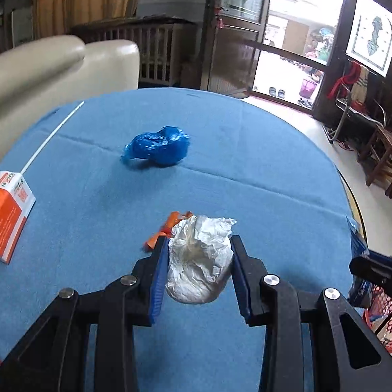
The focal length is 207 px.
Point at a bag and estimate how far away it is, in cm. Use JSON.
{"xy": [158, 146], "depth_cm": 34.1}
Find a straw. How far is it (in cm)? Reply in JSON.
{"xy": [51, 135], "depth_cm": 42.2}
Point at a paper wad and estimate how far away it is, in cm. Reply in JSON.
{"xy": [201, 257], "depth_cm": 10.9}
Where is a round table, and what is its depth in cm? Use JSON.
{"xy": [231, 166], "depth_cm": 39.8}
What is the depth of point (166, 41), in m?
1.589
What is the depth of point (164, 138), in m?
0.351
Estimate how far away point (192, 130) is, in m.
0.479
